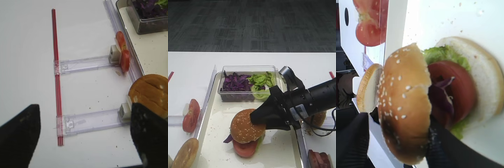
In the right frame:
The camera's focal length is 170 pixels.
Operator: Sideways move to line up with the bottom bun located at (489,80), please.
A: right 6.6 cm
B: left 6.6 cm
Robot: A
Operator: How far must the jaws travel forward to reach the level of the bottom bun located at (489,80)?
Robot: 1.3 cm.
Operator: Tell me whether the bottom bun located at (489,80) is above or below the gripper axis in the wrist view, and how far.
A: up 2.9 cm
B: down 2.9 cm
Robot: A
